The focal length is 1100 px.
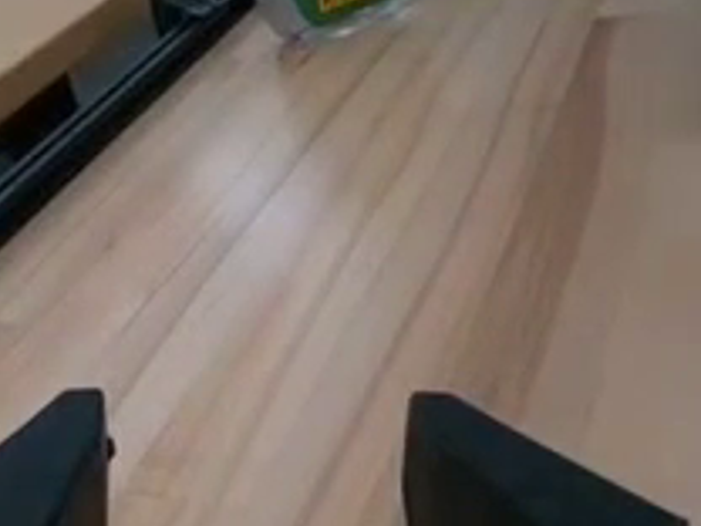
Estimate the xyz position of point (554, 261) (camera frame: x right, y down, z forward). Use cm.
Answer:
(7.3, -0.1, 41.8)

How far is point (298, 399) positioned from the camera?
1.229ft

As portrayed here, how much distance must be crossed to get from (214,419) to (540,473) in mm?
293

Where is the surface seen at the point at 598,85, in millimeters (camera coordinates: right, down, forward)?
(116, -85, 545)

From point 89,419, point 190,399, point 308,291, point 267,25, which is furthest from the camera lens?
point 267,25

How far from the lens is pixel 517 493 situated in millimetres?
84

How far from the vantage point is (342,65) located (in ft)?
2.128

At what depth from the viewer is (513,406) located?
351 millimetres

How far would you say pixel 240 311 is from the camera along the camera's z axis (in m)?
0.431

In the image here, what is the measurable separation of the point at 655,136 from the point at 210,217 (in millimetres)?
197

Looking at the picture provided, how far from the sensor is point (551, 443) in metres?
0.332

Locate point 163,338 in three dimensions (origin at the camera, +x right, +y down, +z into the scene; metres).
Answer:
(-0.074, 0.030, 0.424)

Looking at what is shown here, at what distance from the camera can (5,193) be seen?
1.782 ft

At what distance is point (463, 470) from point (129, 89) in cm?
59.0

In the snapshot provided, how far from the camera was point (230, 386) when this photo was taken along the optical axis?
0.388 meters

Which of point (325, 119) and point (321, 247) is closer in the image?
point (321, 247)

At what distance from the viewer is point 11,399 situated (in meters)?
0.409

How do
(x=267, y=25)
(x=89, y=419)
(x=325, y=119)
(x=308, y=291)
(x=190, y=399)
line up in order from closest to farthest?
(x=89, y=419)
(x=190, y=399)
(x=308, y=291)
(x=325, y=119)
(x=267, y=25)

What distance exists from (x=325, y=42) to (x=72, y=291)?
0.926 ft

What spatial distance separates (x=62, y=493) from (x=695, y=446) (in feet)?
0.888

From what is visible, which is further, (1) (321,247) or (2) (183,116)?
(2) (183,116)

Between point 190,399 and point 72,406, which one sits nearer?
point 72,406

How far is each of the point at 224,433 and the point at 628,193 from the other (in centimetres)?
19.1
